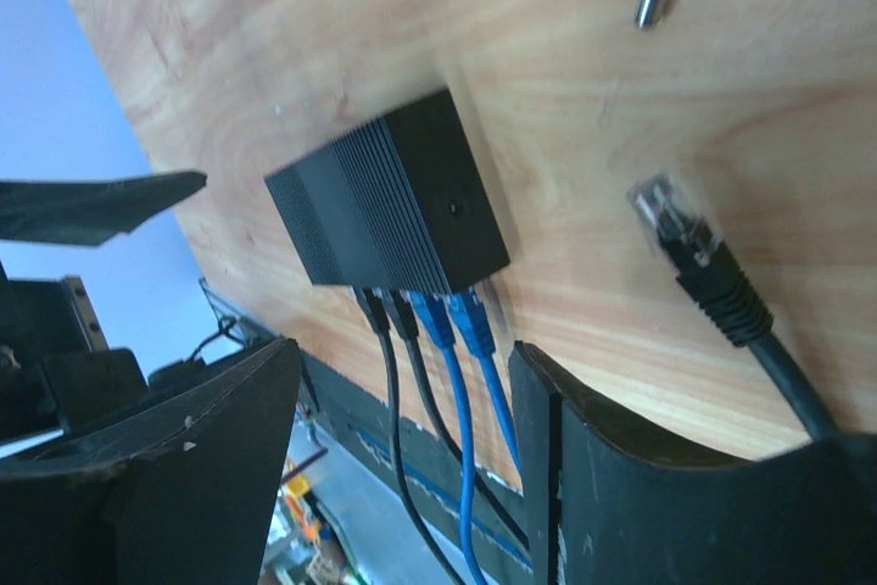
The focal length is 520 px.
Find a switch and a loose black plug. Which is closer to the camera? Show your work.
Switch: at (396, 202), depth ≈ 18.2 cm
Loose black plug: at (687, 250), depth ≈ 11.4 cm
Compare the depths: 11.4 < 18.2
Answer: loose black plug
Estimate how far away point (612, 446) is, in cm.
7.4
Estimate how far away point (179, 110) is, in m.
0.462
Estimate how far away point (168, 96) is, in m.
0.472
